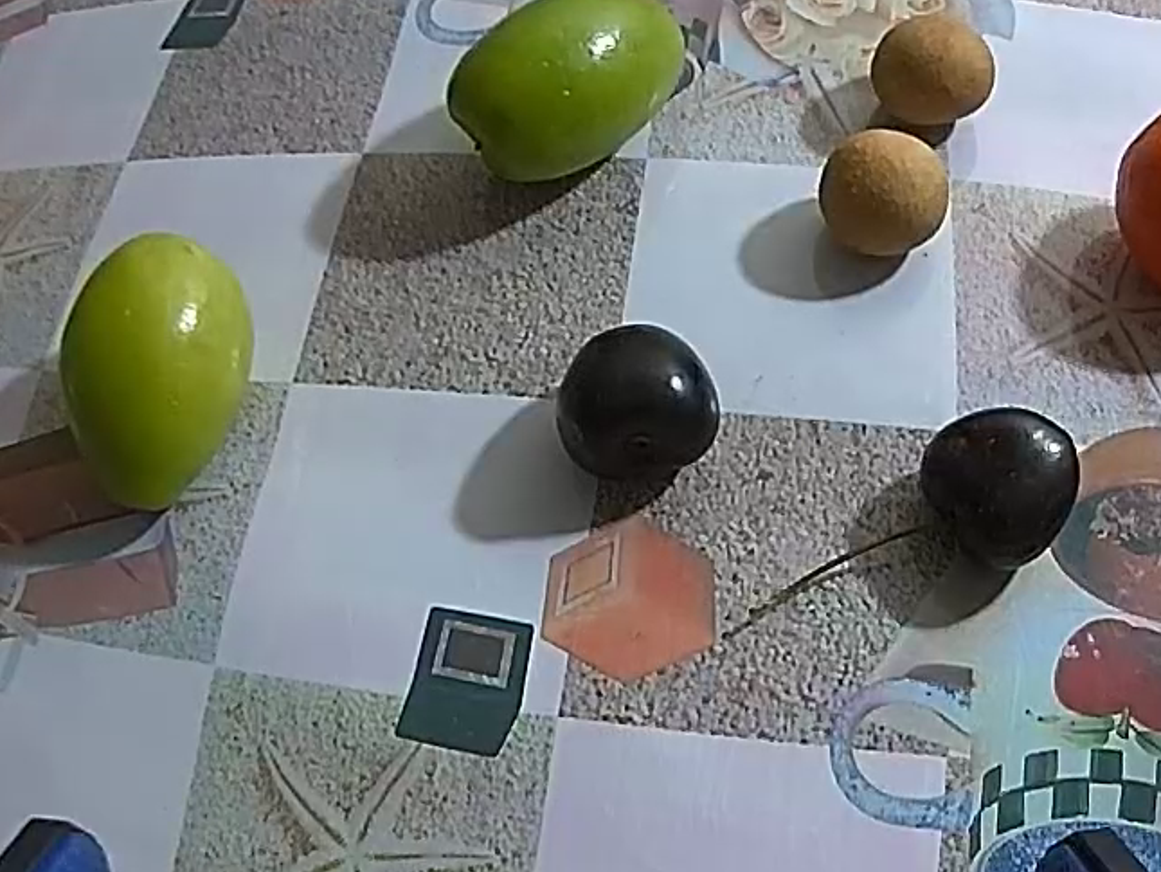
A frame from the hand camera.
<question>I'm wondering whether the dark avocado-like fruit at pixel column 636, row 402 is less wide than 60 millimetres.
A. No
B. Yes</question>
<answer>B.</answer>
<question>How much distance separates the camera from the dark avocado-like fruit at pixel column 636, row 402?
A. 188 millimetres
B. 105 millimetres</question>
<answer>A.</answer>
